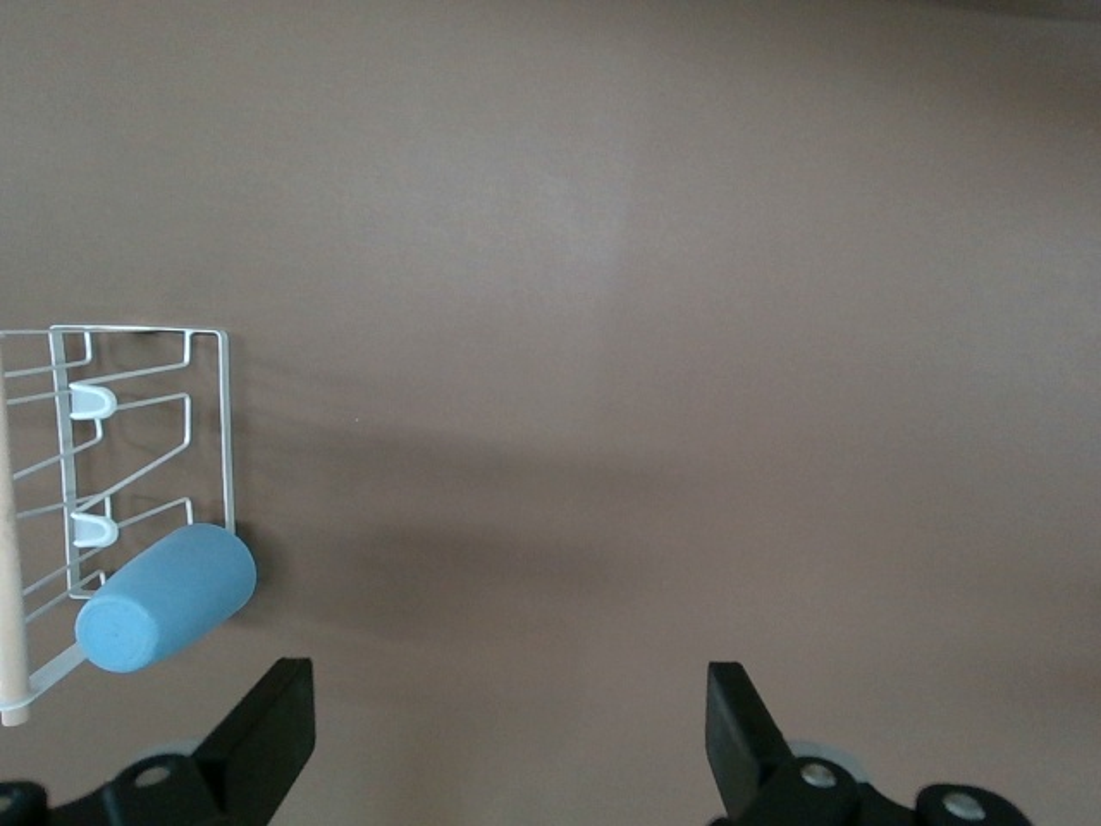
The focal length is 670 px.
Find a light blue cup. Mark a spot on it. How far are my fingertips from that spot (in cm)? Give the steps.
Where the fingertips would meet: at (514, 672), depth: about 16.4 cm
Light blue cup: at (193, 577), depth: about 45.8 cm
Ahead = object depth - fingertip depth = 45.8 - 16.4 = 29.4 cm
Right of the fingertips: about -24.0 cm
Down from the fingertips: about 4.6 cm
Total distance = sqrt(ahead^2 + right^2 + down^2) = sqrt(29.4^2 + (-24.0)^2 + 4.6^2) = 38.2 cm
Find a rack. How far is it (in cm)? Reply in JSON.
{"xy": [109, 480], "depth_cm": 55.4}
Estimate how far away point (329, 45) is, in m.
0.508
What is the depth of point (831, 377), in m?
0.580
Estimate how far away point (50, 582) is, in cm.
55.9
